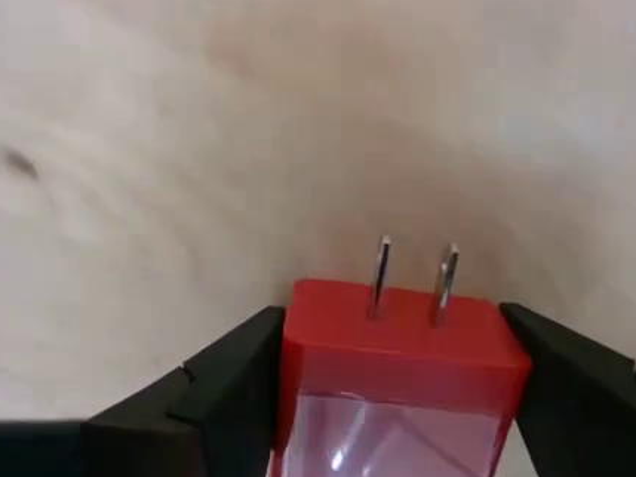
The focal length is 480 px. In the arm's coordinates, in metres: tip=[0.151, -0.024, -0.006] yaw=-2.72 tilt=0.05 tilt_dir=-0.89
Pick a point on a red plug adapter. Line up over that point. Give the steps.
Red plug adapter: pixel (403, 388)
Spot straight below the gripper: (389, 324)
Error right in the image: about 0.000 m
Error up in the image: about 0.001 m
Image right, in the arm's axes = (cos(yaw), sin(yaw)) = (cos(-2.72), sin(-2.72)) = (-0.912, -0.409)
Image up, in the arm's axes = (-sin(yaw), cos(yaw)) = (0.409, -0.912)
Move = error right * image right + error up * image up = 0.000 * (-0.912, -0.409) + 0.001 * (0.409, -0.912) = (0.000, -0.001) m
Target = tip + move = (0.151, -0.024) + (0.000, -0.001) = (0.151, -0.025) m
Length of the move = sqrt(0.000^2 + (-0.001)^2) = 0.001 m
Already lined up (within 0.02 m)? 0.001 < 0.02, so yes
